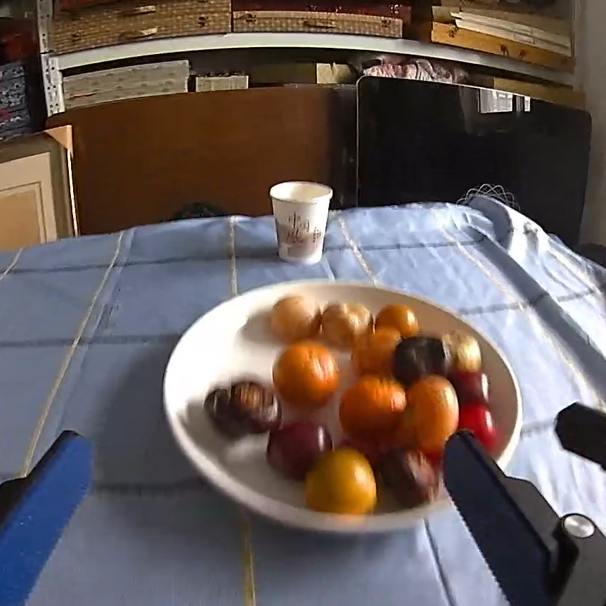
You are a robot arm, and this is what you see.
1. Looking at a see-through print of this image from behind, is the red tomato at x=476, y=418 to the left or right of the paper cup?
left
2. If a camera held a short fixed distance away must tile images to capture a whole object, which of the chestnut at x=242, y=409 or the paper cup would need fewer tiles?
the chestnut
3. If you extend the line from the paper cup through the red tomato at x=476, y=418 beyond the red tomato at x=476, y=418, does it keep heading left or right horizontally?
right
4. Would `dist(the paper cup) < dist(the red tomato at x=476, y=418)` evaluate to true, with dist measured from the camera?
no
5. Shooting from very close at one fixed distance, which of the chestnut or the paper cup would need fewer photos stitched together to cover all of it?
the chestnut
